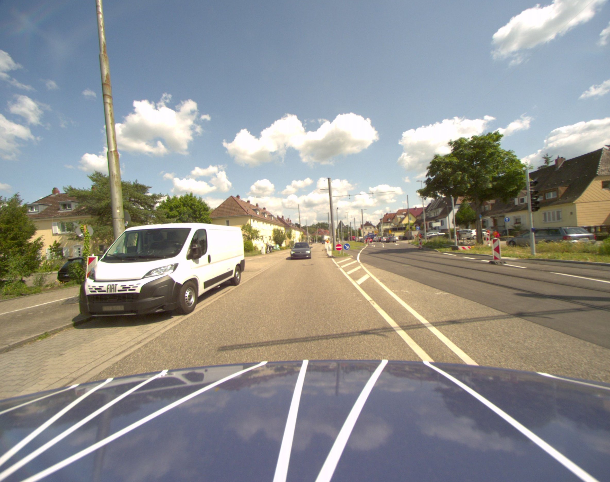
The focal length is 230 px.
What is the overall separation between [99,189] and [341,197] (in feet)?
92.9

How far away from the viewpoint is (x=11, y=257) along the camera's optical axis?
9.05m

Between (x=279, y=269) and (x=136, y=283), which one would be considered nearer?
(x=136, y=283)

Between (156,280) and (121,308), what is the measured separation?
2.42 feet

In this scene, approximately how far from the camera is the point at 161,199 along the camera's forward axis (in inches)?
1233

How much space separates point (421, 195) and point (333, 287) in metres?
21.5

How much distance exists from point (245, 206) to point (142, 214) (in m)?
16.6

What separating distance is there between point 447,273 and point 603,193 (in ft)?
100

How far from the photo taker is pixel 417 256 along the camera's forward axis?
64.6 ft

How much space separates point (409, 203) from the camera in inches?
2451

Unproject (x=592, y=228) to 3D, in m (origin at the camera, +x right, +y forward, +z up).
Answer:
(28.45, 23.15, 1.20)

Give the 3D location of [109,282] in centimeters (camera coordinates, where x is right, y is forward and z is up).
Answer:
(-380, 456, -80)

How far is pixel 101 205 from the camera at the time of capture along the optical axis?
957 inches

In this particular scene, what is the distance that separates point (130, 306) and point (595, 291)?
36.9 ft

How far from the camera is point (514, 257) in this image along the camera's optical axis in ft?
44.6

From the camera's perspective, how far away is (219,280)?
711 centimetres

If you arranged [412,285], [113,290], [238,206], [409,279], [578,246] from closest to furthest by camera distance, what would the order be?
[113,290] < [412,285] < [409,279] < [578,246] < [238,206]

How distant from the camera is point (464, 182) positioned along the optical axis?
64.6ft

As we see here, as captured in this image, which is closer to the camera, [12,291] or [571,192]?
[12,291]

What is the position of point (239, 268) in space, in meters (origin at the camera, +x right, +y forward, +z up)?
(-2.56, 9.07, -1.05)

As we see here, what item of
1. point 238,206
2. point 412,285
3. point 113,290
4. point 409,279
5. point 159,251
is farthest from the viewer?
point 238,206

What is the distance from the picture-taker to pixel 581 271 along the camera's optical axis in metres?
8.90
